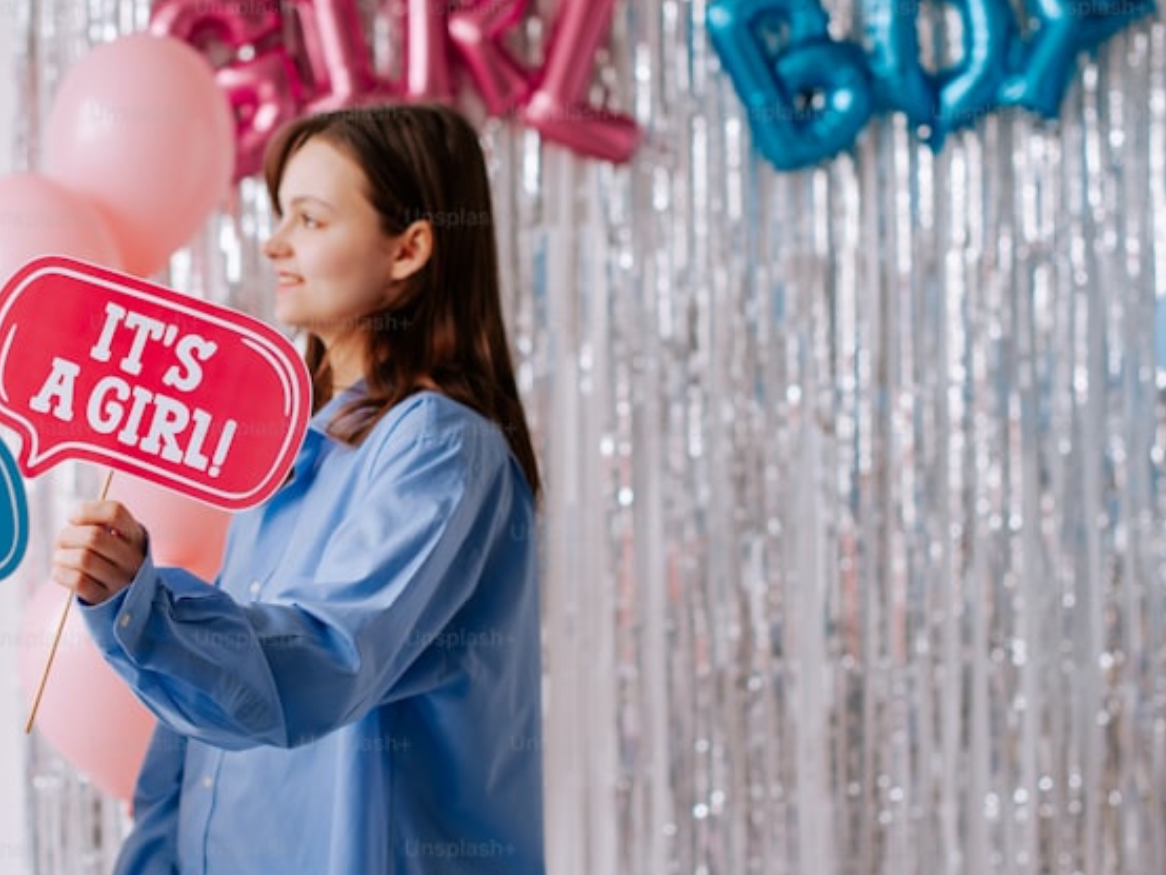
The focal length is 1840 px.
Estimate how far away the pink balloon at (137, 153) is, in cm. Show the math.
Endpoints: (78, 60), (212, 216)
True size ≈ 25.9 cm
Size in the image = √((212 - 78)² + (216 - 60)²) = 206 px
Distance = focal length × true size / size in the image = 1840 × 25.9 / 206 = 231.3 cm
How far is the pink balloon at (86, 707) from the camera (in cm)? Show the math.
Endpoints: (46, 583), (129, 805)
True size ≈ 29.0 cm
Size in the image = √((129 - 46)² + (805 - 583)²) = 237 px
Distance = focal length × true size / size in the image = 1840 × 29.0 / 237 = 225.1 cm
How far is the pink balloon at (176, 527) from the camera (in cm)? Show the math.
Endpoints: (107, 494), (227, 540)
True size ≈ 15.3 cm
Size in the image = √((227 - 107)² + (540 - 494)²) = 129 px
Distance = focal length × true size / size in the image = 1840 × 15.3 / 129 = 218.2 cm
